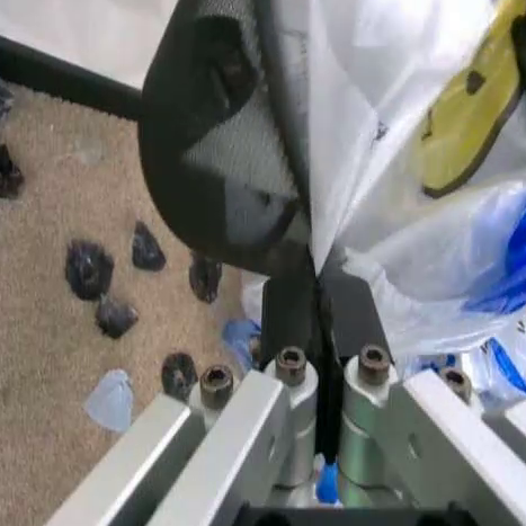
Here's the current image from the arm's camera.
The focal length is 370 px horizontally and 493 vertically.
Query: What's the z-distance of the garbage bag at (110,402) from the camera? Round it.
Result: Approx. 43 centimeters
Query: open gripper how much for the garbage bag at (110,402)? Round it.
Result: Approx. 5 centimeters
